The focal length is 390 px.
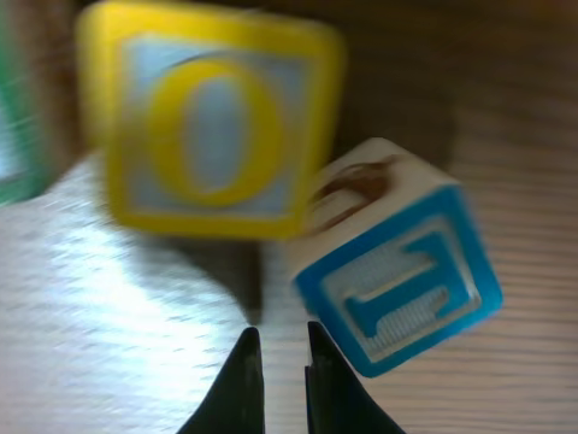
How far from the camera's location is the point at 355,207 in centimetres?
7.3

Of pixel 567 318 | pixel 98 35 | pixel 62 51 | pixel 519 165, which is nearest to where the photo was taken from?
pixel 98 35

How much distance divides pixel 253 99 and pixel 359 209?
0.101 ft

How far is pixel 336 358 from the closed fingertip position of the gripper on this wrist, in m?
0.025

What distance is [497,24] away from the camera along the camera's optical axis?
0.267 feet

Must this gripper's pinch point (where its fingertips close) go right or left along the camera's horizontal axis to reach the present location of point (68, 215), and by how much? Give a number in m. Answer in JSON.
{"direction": "left", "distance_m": 0.043}

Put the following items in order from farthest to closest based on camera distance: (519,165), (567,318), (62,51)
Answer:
(567,318) > (519,165) > (62,51)

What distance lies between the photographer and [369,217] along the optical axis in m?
0.070

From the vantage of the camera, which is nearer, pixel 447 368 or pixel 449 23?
pixel 449 23

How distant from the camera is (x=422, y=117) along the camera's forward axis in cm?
8.7

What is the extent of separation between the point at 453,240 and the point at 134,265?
0.068 metres

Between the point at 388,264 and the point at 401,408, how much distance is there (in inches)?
3.06

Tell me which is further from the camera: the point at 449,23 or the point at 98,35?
the point at 449,23

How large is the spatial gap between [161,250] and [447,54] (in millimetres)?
75

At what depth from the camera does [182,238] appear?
0.089 meters

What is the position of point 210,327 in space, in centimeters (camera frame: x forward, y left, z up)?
(10.0, 2.0, -2.8)

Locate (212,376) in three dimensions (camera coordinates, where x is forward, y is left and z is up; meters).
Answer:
(0.107, 0.021, -0.044)

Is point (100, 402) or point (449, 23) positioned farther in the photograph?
point (100, 402)

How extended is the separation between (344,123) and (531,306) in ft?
0.267

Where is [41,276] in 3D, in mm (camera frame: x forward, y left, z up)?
(87, 57, -14)

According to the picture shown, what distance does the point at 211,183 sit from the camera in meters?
0.055

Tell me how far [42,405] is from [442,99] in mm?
127

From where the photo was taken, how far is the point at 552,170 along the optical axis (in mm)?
98

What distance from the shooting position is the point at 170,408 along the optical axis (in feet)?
0.359

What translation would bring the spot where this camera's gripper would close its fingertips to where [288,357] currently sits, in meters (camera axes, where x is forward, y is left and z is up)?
(0.014, -0.004, -0.005)

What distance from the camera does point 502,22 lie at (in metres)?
0.081

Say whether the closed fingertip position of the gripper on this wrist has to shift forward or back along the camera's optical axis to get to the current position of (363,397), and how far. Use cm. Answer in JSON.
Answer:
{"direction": "back", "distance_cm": 3.2}
